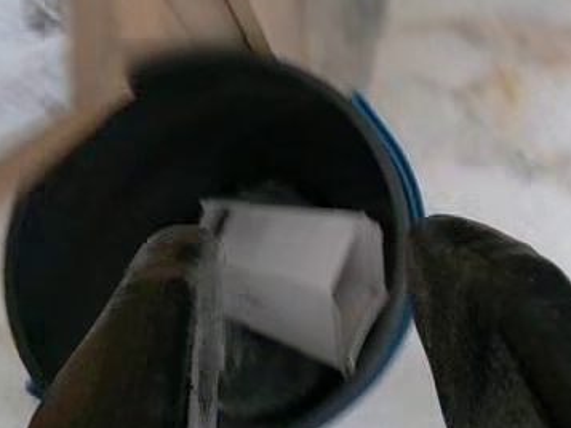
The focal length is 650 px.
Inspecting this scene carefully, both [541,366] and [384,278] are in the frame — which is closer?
[541,366]

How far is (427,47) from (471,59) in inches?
1.87

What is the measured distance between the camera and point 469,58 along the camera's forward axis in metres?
0.696

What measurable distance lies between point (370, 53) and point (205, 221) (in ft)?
0.955

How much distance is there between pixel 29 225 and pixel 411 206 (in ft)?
0.940

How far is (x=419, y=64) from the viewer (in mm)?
706

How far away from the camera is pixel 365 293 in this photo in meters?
0.459

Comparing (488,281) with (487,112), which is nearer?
(488,281)

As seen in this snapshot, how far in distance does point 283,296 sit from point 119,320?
428 mm

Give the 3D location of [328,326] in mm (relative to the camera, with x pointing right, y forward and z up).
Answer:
(31, 471, -81)

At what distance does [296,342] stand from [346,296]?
7.9 cm

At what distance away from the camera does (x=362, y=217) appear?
463 mm

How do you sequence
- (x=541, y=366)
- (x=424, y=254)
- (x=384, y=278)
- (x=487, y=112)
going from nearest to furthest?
(x=541, y=366), (x=424, y=254), (x=384, y=278), (x=487, y=112)

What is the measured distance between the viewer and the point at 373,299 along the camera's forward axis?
459 millimetres

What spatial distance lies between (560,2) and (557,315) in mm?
712

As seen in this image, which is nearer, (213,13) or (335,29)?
(213,13)

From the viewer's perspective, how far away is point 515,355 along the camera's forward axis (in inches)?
2.58

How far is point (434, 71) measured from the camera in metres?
0.701

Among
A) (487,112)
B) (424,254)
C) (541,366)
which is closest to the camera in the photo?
(541,366)

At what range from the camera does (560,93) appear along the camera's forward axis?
2.206ft

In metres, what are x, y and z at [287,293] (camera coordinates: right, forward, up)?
(0.001, 0.488, -0.059)

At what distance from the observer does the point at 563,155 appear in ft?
2.178

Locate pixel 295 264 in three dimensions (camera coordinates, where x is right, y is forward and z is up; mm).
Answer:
(6, 479, -36)
